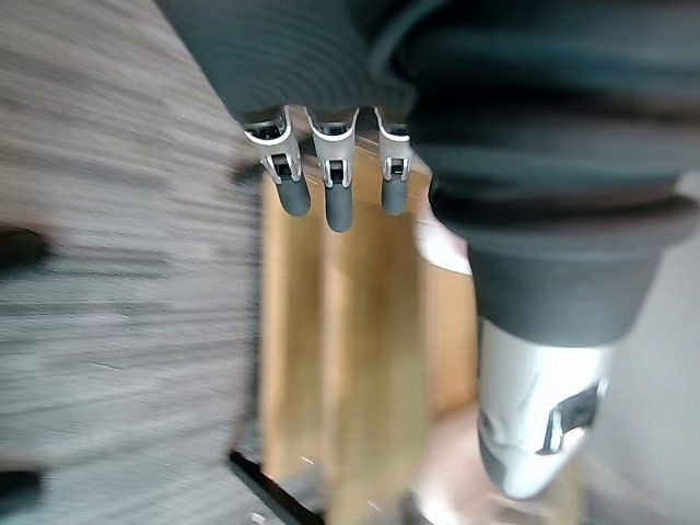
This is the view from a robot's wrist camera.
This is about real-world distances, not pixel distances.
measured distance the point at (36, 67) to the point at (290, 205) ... 53.0 cm.
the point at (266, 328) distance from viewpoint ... 58.5 cm.
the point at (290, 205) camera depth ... 17.8 cm.
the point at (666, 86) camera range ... 3.8 cm.
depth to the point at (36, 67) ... 43.4 cm.
